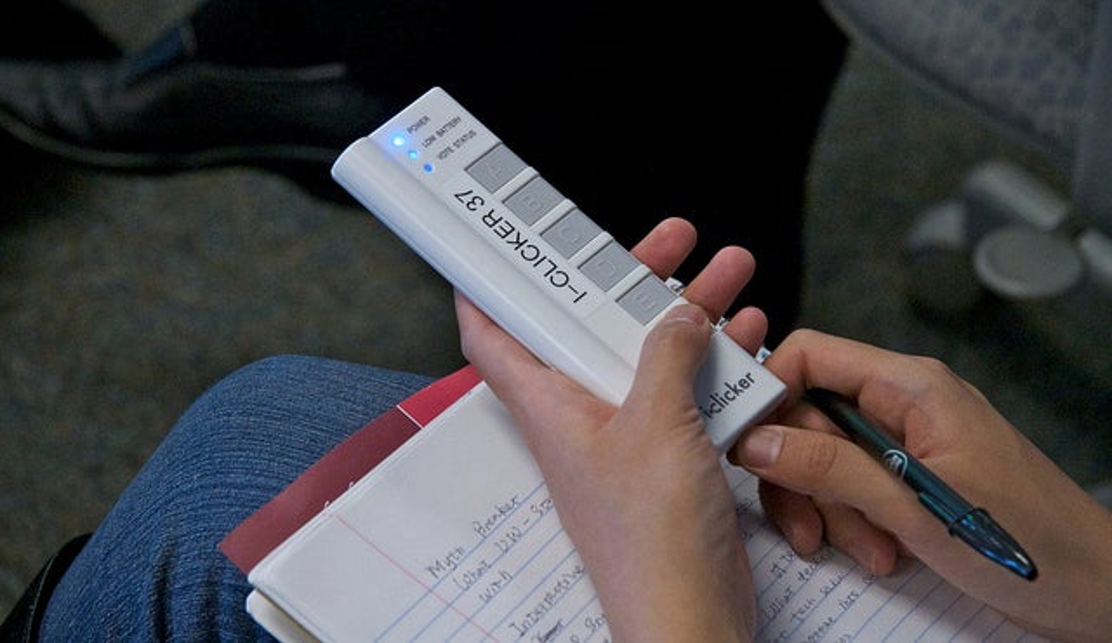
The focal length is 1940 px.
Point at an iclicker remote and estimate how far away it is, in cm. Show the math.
Pixel: (534, 258)
Opposite edges: (367, 136), (756, 421)
Size in the image = sqrt((756 - 367)^2 + (421 - 136)^2) = 482 px
Actual size ≈ 14.9 cm
Depth = focal length * actual size / size in the image = 1940 * 14.9 / 482 = 60.0 cm
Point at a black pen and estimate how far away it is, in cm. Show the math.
Pixel: (928, 487)
Opposite edges: (810, 390), (1034, 577)
Size in the image = sqrt((1034 - 810)^2 + (577 - 390)^2) = 292 px
Actual size ≈ 8.3 cm
Depth = focal length * actual size / size in the image = 1940 * 8.3 / 292 = 55.1 cm
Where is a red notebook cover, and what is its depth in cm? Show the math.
Pixel: (341, 471)
Opposite edges: (230, 558), (469, 367)
Size in the image = sqrt((469 - 230)^2 + (558 - 367)^2) = 306 px
Actual size ≈ 9.4 cm
Depth = focal length * actual size / size in the image = 1940 * 9.4 / 306 = 59.6 cm
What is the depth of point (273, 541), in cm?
57.9
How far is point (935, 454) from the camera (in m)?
0.583
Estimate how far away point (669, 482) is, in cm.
54.7
